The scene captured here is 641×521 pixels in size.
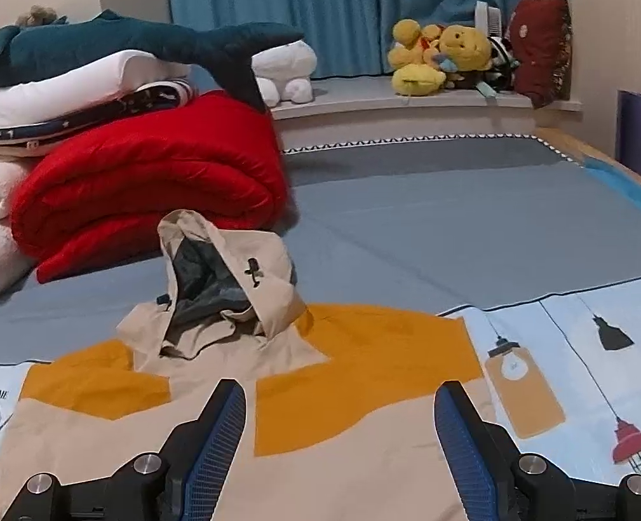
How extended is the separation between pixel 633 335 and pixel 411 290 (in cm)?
32.9

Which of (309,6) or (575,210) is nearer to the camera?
(575,210)

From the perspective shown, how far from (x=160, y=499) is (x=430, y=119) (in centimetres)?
121.8

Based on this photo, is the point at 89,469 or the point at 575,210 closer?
the point at 89,469

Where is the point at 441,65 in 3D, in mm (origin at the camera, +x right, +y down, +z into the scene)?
(373, -620, 1092)

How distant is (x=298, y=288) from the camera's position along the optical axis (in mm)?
585

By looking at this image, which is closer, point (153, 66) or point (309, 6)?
point (153, 66)

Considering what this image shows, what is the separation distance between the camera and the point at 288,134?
1.143m

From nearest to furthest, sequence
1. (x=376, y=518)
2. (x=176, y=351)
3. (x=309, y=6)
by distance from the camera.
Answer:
(x=376, y=518), (x=176, y=351), (x=309, y=6)

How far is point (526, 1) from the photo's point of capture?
98.0 cm

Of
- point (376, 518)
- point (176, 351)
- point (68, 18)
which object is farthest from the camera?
point (68, 18)

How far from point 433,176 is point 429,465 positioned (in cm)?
73.3

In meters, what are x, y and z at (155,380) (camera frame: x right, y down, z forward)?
(-0.197, 0.139, 0.421)

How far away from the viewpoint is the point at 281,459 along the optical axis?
33.3 centimetres

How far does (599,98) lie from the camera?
962 millimetres

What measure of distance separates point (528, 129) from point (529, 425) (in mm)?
1090

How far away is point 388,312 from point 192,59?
682 mm

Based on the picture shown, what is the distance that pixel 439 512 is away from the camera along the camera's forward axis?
25.8 centimetres

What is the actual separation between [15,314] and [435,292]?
80.9 centimetres

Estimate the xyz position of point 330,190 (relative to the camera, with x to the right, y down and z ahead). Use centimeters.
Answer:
(2.2, -16.0, 89.0)

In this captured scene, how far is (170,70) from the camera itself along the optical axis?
2.555 ft

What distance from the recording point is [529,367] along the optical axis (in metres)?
0.392

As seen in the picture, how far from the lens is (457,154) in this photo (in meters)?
1.019
